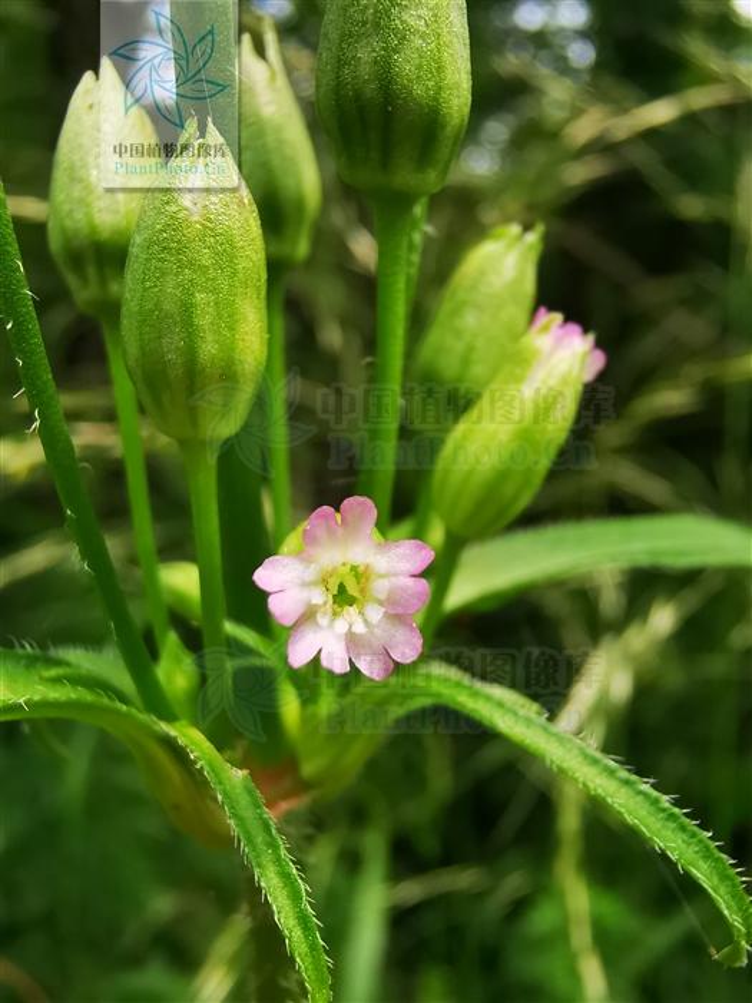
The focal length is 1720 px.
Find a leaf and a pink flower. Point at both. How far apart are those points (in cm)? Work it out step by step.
Leaf: at (264, 858), depth ≈ 6.7 cm
Pink flower: at (348, 592), depth ≈ 7.0 cm
Difference in the image plane ≈ 1.1 cm
Depth difference = 7.0 − 6.7 = 0.3 cm
Straight-line distance = √(difference in the image plane² + depth difference²) = √(1.1² + 0.3²) = 1.1 cm
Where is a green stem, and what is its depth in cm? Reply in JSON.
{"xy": [138, 483], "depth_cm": 7.9}
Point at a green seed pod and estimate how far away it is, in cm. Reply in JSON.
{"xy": [196, 300], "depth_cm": 6.7}
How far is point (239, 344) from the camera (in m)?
0.07
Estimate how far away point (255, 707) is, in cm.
7.8
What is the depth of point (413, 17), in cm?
6.9
